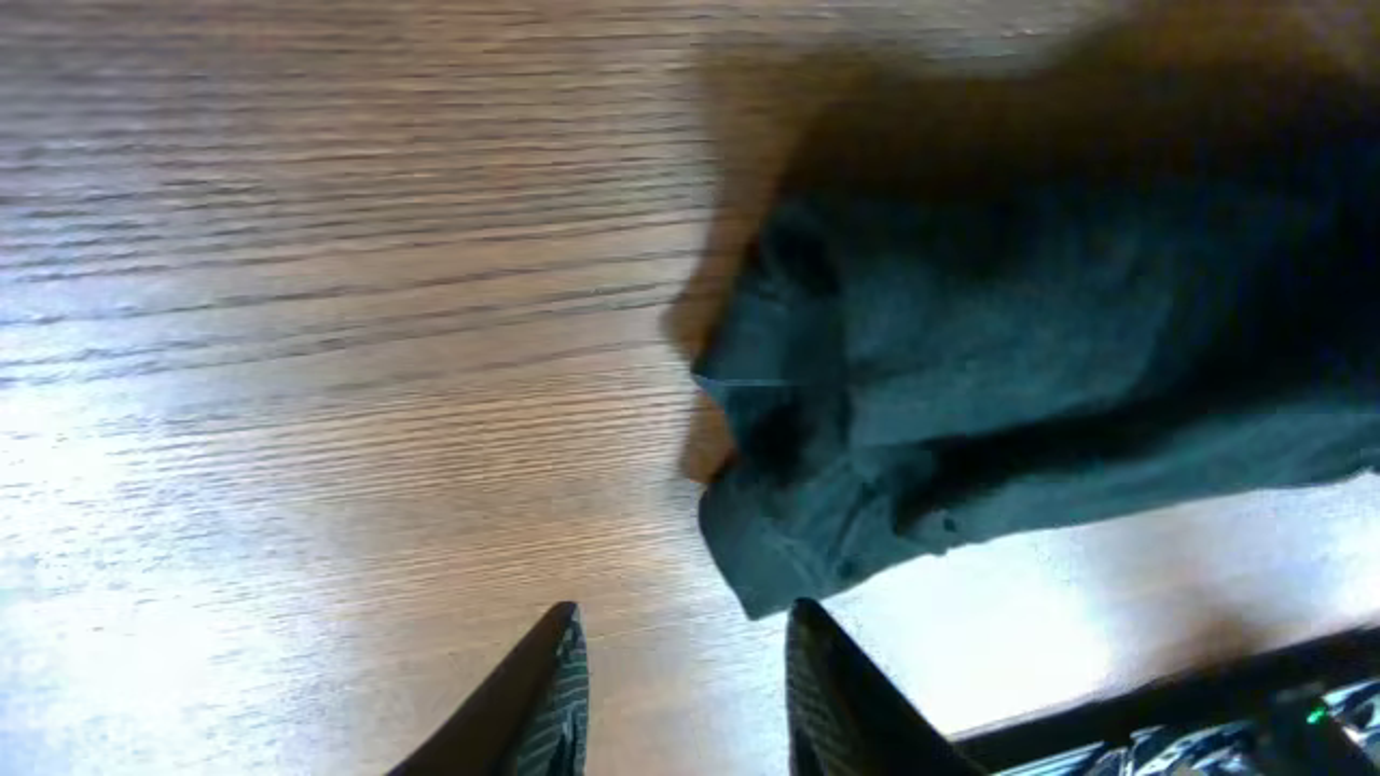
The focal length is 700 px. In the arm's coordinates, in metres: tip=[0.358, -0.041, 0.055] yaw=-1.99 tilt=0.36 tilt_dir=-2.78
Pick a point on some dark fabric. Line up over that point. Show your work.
Dark fabric: pixel (1066, 354)
Where the gripper would land: (606, 352)
Offset right in the image ≈ 0.080 m
Offset up in the image ≈ 0.009 m
Image right, in the arm's axes = (cos(yaw), sin(yaw)) = (cos(-1.99), sin(-1.99)) = (-0.407, -0.913)
Image up, in the arm's axes = (-sin(yaw), cos(yaw)) = (0.913, -0.407)
Move = offset right · image right + offset up · image up = 0.080 · (-0.407, -0.913) + 0.009 · (0.913, -0.407) = (-0.024, -0.077) m
Target = tip + move = (0.358, -0.041) + (-0.024, -0.077) = (0.334, -0.118) m
Distance to move = √((-0.024)² + (-0.077)²) = 0.081 m
Already lined up (within 0.02 m)? 0.081 ≥ 0.02, so no
